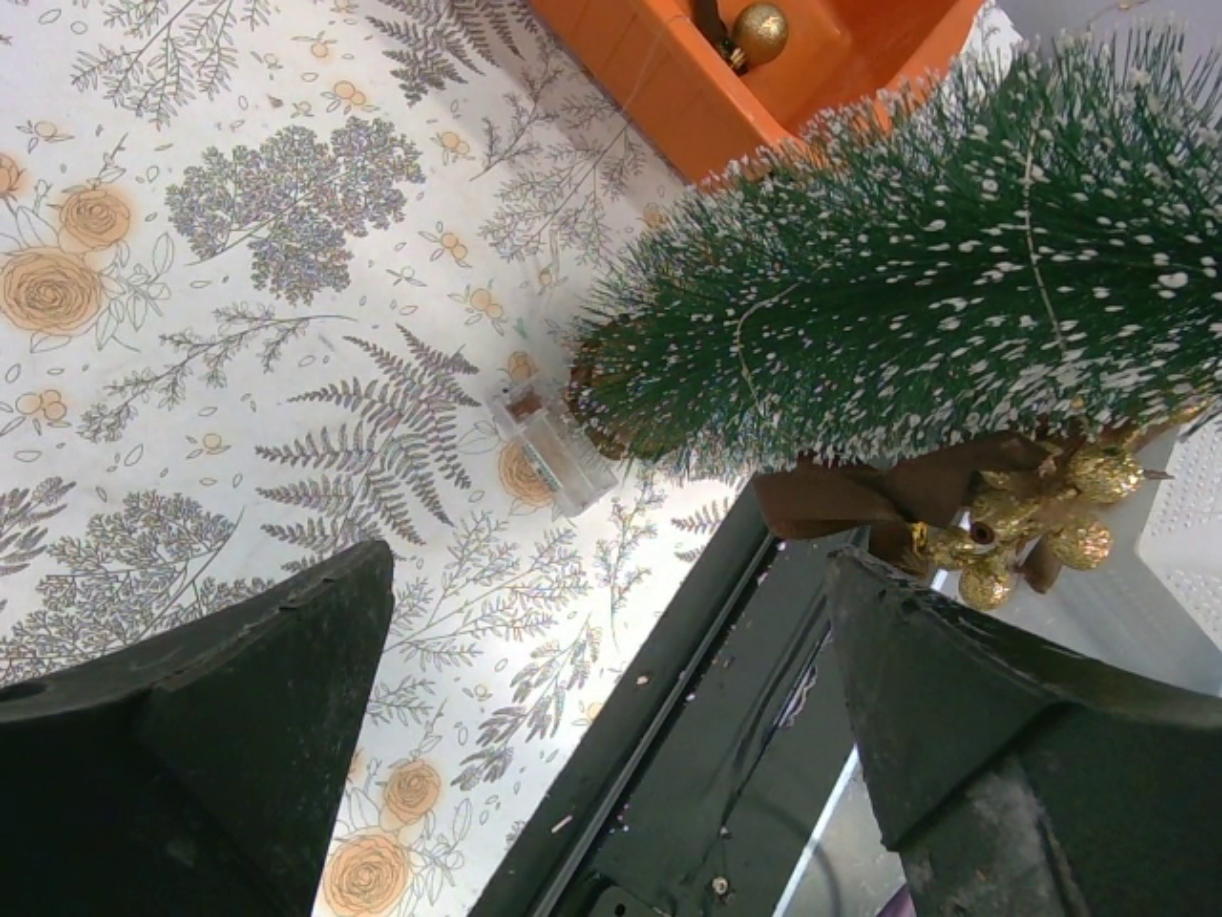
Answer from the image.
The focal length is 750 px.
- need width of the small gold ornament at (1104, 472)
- 1.5 cm
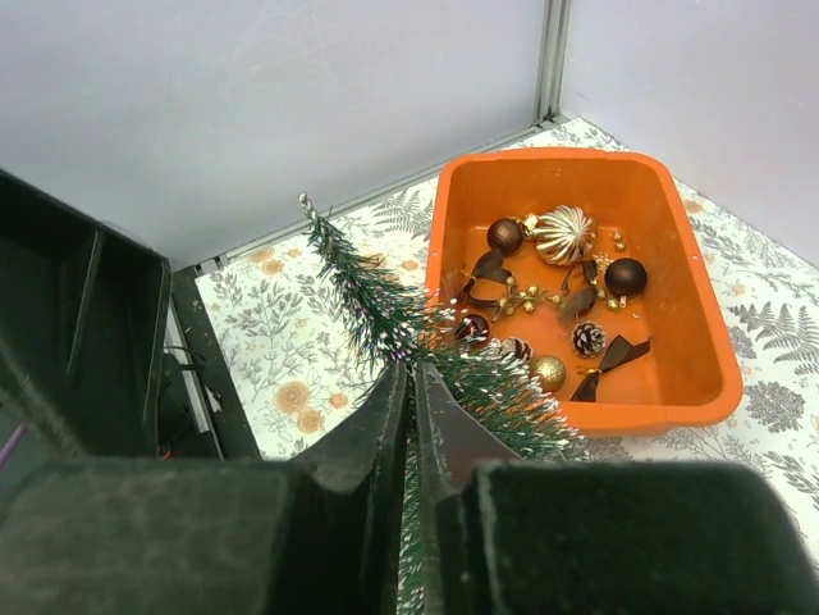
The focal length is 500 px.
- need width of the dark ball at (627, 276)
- 4.6 cm
